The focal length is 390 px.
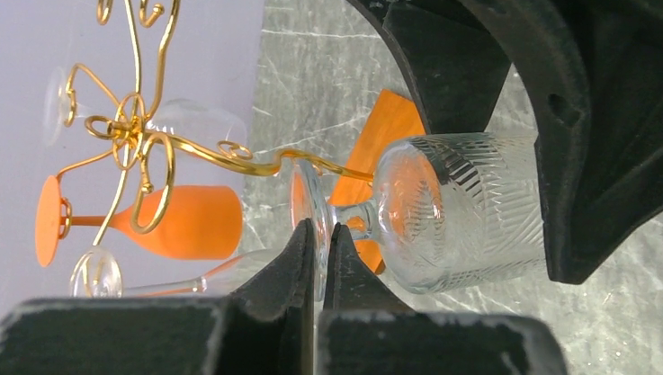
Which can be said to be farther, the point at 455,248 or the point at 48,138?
the point at 48,138

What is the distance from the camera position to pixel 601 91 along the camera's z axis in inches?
3.65

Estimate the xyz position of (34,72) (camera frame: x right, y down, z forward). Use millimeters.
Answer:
(-380, -148, 503)

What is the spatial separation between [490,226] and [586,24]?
0.259 ft

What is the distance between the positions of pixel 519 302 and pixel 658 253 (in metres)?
0.127

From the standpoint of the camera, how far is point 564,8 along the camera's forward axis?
7.9 cm

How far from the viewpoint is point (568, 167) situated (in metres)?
0.102

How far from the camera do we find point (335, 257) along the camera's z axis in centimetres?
10.5

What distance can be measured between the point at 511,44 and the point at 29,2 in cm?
61.8

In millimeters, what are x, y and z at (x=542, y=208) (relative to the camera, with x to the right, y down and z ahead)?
(66, 6, 118)

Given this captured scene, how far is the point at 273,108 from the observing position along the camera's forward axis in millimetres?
696

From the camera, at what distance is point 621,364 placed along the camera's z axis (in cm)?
32.7

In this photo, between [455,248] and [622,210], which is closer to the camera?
[622,210]

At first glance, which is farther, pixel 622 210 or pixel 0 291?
pixel 0 291

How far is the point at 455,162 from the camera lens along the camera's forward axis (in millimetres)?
149

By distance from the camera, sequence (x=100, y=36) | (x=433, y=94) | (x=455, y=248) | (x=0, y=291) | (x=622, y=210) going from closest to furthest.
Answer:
(x=622, y=210), (x=455, y=248), (x=433, y=94), (x=0, y=291), (x=100, y=36)

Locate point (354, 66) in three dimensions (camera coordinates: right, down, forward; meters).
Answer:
(0.035, -0.180, 0.573)

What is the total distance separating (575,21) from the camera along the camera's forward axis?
81mm

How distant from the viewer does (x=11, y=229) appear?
500mm

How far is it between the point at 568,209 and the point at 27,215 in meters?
0.612

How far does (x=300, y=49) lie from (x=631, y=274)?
1.813 feet

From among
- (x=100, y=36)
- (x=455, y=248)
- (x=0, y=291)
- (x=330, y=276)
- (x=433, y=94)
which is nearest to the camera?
(x=330, y=276)

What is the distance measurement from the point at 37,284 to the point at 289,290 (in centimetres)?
59.2
